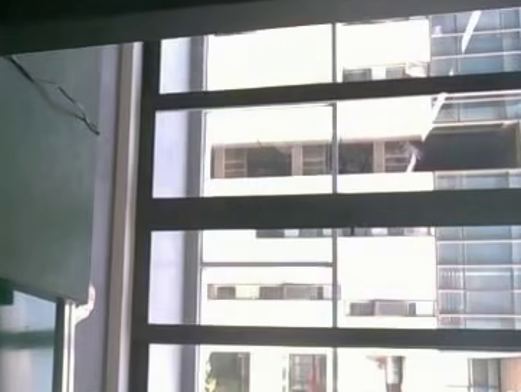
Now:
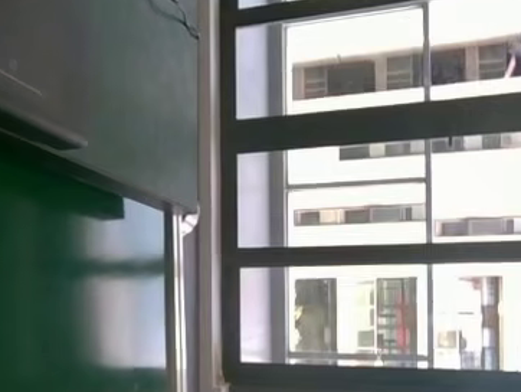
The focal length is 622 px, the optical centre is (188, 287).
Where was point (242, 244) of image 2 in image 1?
[153, 319]
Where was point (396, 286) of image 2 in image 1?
[308, 362]
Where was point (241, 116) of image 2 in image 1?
[157, 194]
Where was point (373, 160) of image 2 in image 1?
[286, 240]
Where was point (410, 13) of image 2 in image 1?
[321, 110]
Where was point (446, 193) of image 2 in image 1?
[354, 276]
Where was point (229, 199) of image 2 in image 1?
[141, 275]
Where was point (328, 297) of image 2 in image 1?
[242, 371]
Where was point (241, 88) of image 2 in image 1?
[159, 168]
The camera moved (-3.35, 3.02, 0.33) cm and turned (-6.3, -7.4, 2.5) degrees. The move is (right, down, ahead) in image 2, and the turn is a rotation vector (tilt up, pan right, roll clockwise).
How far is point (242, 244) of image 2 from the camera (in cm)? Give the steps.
In image 1: (153, 319)
Lens distortion: small
Without the rotation = (153, 319) rotated by (6.3, 7.4, -2.5) degrees = (233, 250)
Disparity in x = 233 − 242 = -9 px, too small to triangulate
Depth by eye ≈ 274.8 cm
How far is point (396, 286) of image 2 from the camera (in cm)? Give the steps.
In image 1: (308, 362)
Lens distortion: small
Without the rotation = (308, 362) rotated by (6.3, 7.4, -2.5) degrees = (395, 287)
Disparity in x = 395 − 396 = -1 px, too small to triangulate
Depth by eye ≈ 262.6 cm
